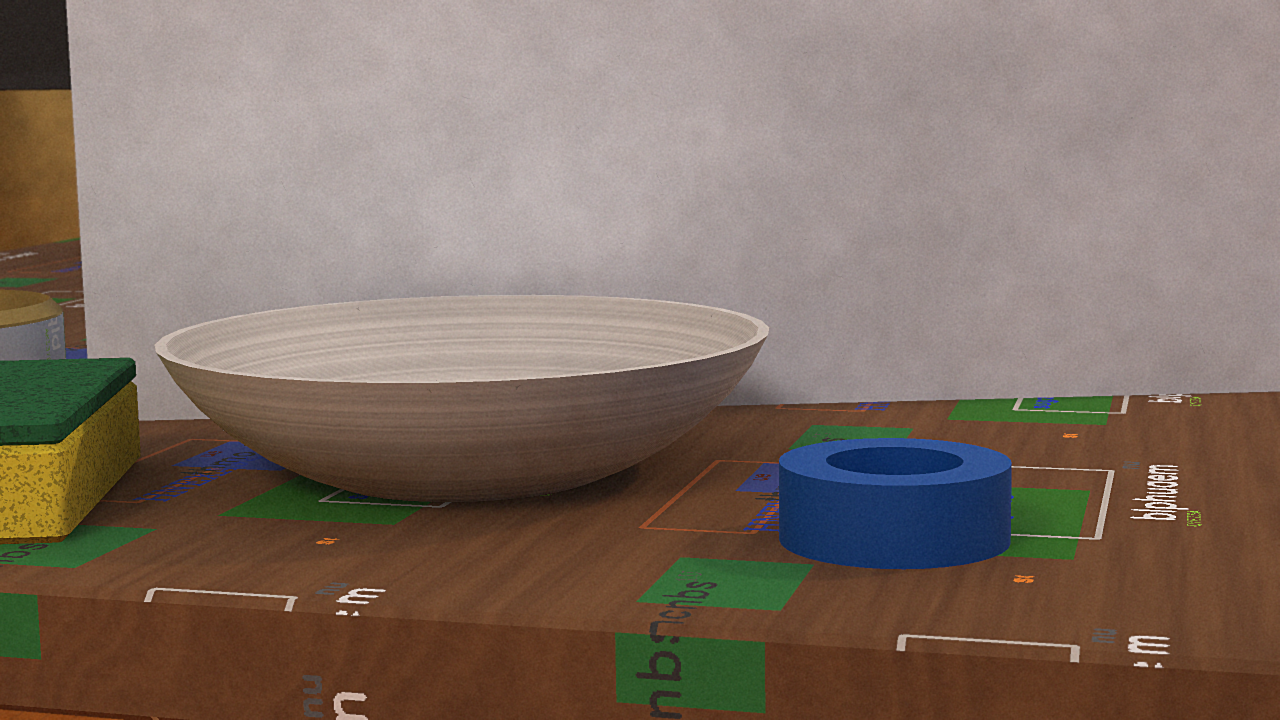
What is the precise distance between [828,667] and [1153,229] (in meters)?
0.301

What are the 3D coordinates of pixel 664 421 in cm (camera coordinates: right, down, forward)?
(0.6, 1.5, 50.4)

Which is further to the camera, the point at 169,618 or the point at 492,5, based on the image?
the point at 492,5

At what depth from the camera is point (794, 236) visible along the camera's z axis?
64.2cm

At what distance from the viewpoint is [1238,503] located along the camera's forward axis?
0.502 meters

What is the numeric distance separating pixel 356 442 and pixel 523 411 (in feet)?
0.139

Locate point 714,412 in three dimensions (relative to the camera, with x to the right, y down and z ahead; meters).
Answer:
(0.024, 0.017, 0.638)

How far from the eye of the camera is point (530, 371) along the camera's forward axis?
615 mm

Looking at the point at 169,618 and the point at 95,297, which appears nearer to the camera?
the point at 169,618

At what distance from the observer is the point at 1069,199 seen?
2.118ft

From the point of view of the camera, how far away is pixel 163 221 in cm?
63.1

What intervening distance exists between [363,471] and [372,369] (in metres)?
0.116

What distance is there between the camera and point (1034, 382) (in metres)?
0.654

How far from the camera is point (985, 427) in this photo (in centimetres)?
60.6

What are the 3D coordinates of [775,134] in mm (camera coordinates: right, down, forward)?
(43, -72, 637)

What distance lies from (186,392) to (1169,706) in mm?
264

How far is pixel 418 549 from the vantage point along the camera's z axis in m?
0.469

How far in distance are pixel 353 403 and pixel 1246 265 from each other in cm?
32.2

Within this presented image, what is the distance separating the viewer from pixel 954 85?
0.638 metres

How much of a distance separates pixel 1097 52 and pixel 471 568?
0.984 ft
